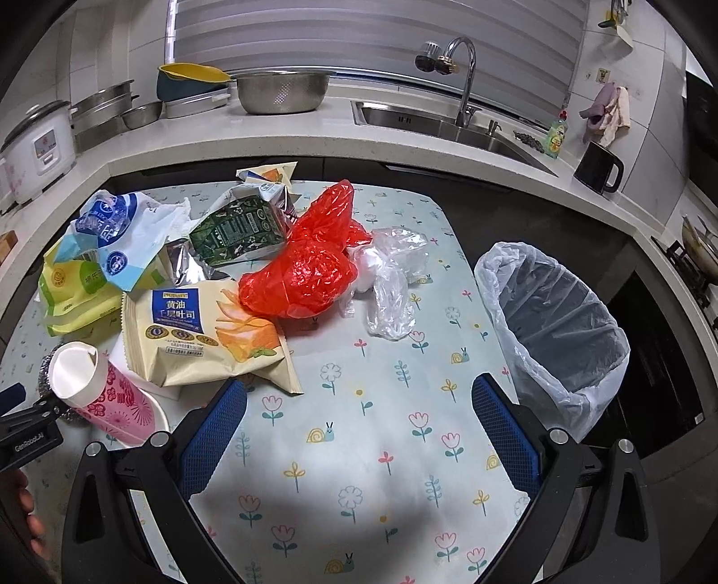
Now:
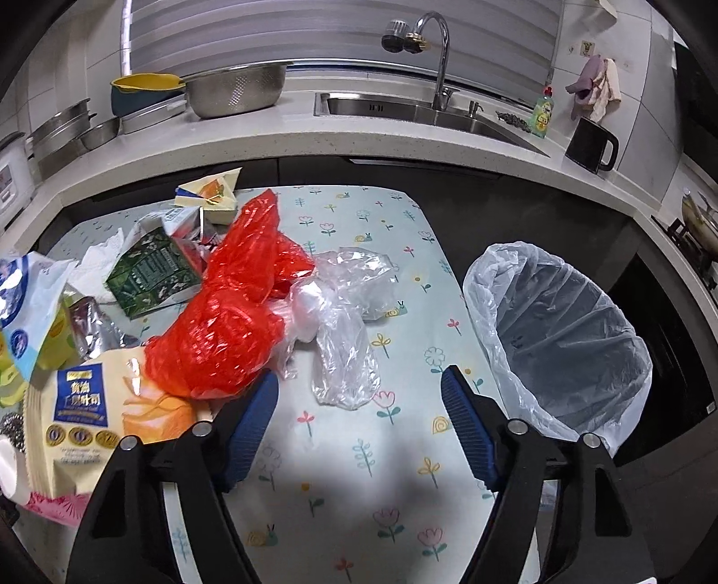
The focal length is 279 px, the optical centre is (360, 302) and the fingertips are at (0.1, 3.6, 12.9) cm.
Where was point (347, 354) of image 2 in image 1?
[394, 298]
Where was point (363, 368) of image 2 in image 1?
[404, 311]
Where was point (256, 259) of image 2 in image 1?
[339, 225]
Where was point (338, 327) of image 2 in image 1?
[390, 279]
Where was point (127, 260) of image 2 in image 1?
[213, 218]
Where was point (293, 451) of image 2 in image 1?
[350, 366]
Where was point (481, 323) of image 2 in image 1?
[487, 295]
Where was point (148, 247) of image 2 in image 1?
[234, 210]
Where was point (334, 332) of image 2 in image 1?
[386, 282]
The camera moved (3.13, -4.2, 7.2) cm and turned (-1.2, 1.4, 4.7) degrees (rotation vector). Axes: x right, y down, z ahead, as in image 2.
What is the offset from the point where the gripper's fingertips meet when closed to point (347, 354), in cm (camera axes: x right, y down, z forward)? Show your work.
Match in image 1: (394, 298)
Lens distortion: small
Corrected for the turn = (394, 298) rotated by (1.2, -1.4, -4.7) degrees = (386, 290)
Parallax in y = 290 − 354 = -64 px
Pixels from centre = 290 − 302 = -12 px
Depth = (focal length × move down − pixels from centre × move ahead) ÷ parallax = (279 × (-4.2) − (-12) × 7.2) ÷ (-64) = (-1171.8 − (-86.4)) ÷ (-64) = -1085.4 ÷ (-64) = 17.0 cm
Right of the camera = (x − centre x) × depth ÷ focal length = (347 − 360) × 17.0 ÷ 279 = -0.8 cm
Down from the camera = (y − centre y) × depth ÷ focal length = (354 − 302) × 17.0 ÷ 279 = 3.2 cm
Offset = (right, down, depth) − fingertips = (-0.8, 3.2, 17.0) − (0.1, 3.6, 12.9) = (-0.9, -0.4, 4.1) cm
Between the fingers? no
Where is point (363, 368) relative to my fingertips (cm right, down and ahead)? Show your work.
Match in image 1: (404, 311)
Lens distortion: small
Corrected for the turn = (404, 311) rotated by (1.2, -1.4, -4.7) degrees = (397, 302)
Parallax in y = 302 − 368 = -66 px
Pixels from centre = 302 − 302 = 0 px
Depth = (focal length × move down − pixels from centre × move ahead) ÷ parallax = (279 × (-4.2) − 0 × 7.2) ÷ (-66) = (-1171.8 − 0) ÷ (-66) = -1171.8 ÷ (-66) = 17.8 cm
Right of the camera = (x − centre x) × depth ÷ focal length = (363 − 360) × 17.8 ÷ 279 = 0.2 cm
Down from the camera = (y − centre y) × depth ÷ focal length = (368 − 302) × 17.8 ÷ 279 = 4.2 cm
Offset = (right, down, depth) − fingertips = (0.2, 4.2, 17.8) − (0.1, 3.6, 12.9) = (0.1, 0.6, 4.9) cm
Between the fingers? no
